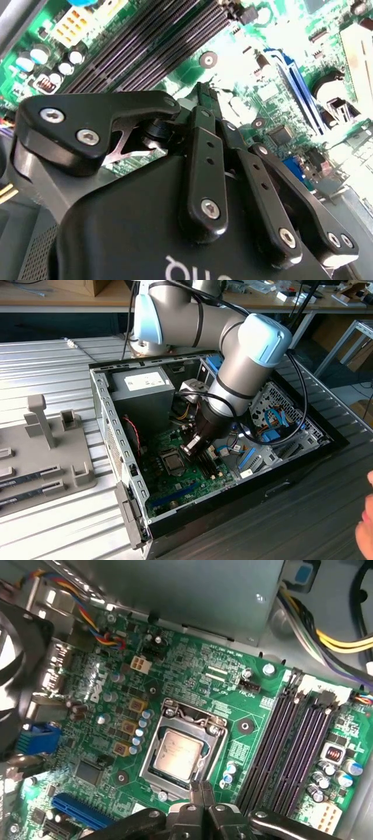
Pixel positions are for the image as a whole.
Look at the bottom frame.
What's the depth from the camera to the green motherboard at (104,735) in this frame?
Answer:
0.192 metres.
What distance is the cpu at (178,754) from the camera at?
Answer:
0.173 metres.
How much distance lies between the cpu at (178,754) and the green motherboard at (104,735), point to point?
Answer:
0.066 metres.
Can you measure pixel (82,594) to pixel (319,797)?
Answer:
0.239 metres.
